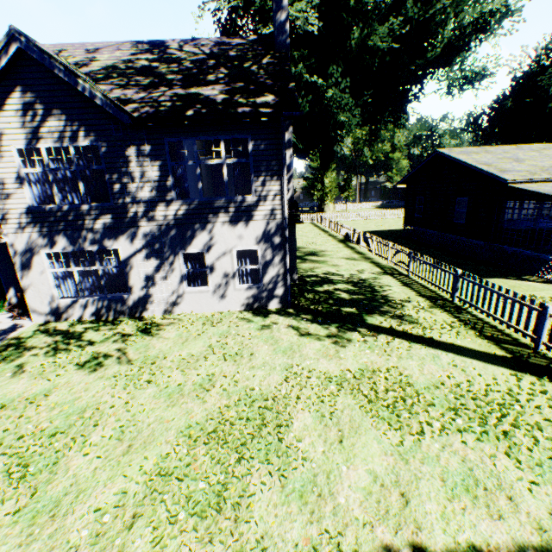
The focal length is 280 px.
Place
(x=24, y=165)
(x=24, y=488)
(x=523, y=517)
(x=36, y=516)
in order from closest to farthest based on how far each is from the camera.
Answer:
(x=523, y=517) < (x=36, y=516) < (x=24, y=488) < (x=24, y=165)

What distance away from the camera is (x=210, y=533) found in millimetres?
3812

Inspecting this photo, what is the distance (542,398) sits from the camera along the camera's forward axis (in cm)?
584

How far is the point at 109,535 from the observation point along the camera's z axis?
12.6 feet

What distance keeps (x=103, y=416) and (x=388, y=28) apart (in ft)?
141

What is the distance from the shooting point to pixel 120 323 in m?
10.4

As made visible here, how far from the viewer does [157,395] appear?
21.5 ft

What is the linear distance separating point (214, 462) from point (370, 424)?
3009 millimetres

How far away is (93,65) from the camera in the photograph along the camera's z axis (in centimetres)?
1116

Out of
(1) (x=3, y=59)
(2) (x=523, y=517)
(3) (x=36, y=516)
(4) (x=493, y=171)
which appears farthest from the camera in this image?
(4) (x=493, y=171)

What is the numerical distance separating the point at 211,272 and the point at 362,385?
21.9ft

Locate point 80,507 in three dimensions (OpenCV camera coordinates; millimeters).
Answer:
(-2986, 3540, 4219)

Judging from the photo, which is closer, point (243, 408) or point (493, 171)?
point (243, 408)

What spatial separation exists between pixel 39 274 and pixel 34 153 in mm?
4299

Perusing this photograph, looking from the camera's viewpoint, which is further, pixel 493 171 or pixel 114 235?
pixel 493 171

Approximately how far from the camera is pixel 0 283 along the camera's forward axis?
1172 centimetres

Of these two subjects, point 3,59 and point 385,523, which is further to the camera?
point 3,59

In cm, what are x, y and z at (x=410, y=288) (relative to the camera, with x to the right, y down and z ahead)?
(612, 57, 1251)

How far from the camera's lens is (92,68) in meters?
11.0

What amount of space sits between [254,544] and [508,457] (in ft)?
14.2

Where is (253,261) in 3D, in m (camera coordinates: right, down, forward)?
(-0.90, -0.56, 10.91)

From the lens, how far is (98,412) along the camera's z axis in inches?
240

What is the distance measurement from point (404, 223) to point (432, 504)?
969 inches
